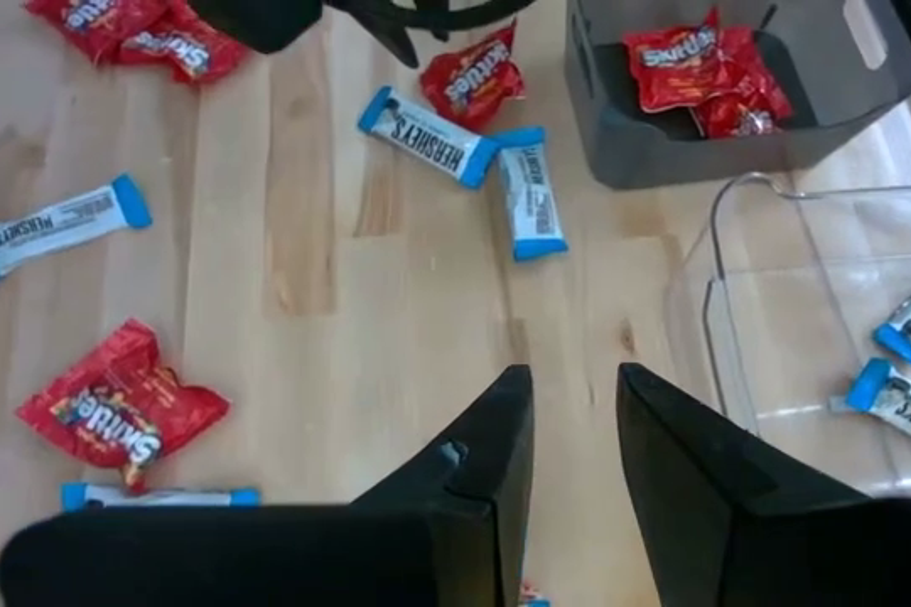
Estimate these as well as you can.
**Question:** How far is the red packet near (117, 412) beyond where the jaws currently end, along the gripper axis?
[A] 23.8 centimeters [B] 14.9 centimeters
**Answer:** [B]

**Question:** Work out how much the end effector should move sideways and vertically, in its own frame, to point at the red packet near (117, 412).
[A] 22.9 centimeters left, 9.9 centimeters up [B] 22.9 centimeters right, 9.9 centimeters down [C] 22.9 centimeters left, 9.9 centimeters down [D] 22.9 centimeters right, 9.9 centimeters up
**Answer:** [C]

